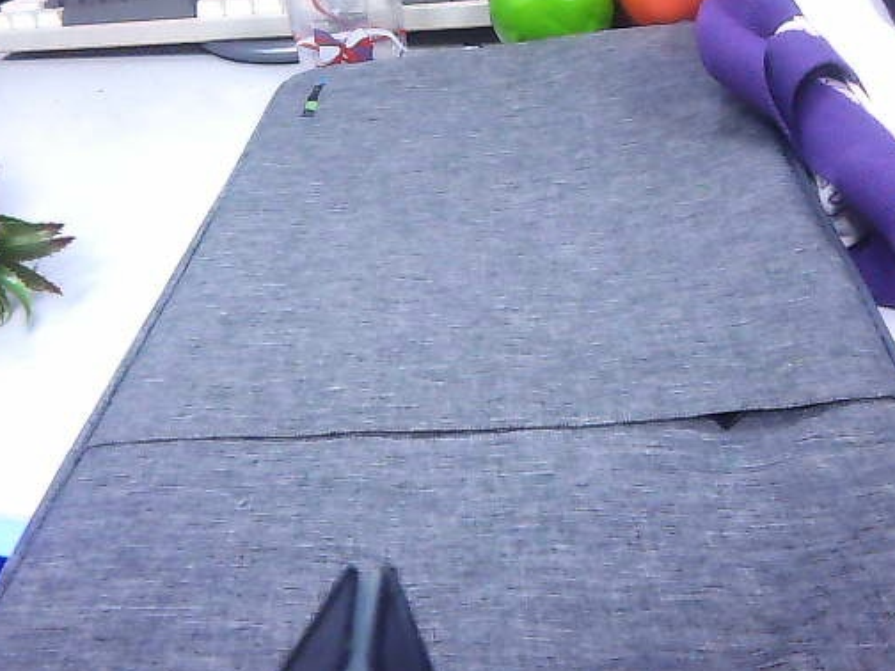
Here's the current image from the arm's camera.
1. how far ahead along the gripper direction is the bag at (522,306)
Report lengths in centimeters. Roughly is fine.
20cm in the pointing direction.
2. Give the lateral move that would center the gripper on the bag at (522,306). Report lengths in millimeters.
Roughly 36mm to the right for the bag at (522,306).
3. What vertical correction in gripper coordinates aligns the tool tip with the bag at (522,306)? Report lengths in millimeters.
The up/down offset of the bag at (522,306) from the tool axis, in the tool frame, is 99mm down.
